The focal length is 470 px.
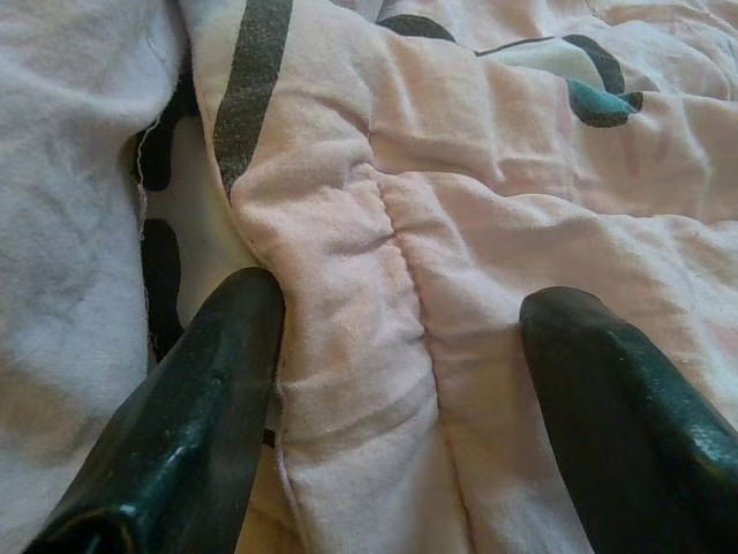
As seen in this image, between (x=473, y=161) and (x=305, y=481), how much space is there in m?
0.08

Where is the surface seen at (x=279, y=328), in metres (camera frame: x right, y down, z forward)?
(-0.018, 0.010, 0.090)

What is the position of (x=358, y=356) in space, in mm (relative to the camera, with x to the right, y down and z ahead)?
(-3, 15, 89)

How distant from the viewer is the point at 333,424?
0.09m

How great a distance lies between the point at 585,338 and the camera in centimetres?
7.6

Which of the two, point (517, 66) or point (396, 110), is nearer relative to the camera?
point (396, 110)

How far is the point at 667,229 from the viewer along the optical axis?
0.13 metres

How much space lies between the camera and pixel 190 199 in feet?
0.32

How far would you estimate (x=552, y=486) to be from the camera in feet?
0.31

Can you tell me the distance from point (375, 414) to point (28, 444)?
0.177ft

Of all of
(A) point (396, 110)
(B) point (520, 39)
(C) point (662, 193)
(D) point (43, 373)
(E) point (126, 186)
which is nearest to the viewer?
(D) point (43, 373)

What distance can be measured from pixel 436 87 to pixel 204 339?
0.08 m

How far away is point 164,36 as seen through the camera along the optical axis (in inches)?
3.59

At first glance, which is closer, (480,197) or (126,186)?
(126,186)

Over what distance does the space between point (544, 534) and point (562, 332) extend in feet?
0.13

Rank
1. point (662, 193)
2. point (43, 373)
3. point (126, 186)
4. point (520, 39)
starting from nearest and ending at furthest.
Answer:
point (43, 373) < point (126, 186) < point (662, 193) < point (520, 39)

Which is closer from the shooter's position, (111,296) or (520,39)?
(111,296)

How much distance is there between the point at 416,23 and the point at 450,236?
0.289 feet

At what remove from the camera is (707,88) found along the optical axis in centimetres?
15.9

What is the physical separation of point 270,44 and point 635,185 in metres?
0.10

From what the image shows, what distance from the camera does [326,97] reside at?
3.90 inches

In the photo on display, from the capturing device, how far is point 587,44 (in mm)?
155

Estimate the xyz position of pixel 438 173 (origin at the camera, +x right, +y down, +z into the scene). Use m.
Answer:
(0.016, -0.024, 0.111)
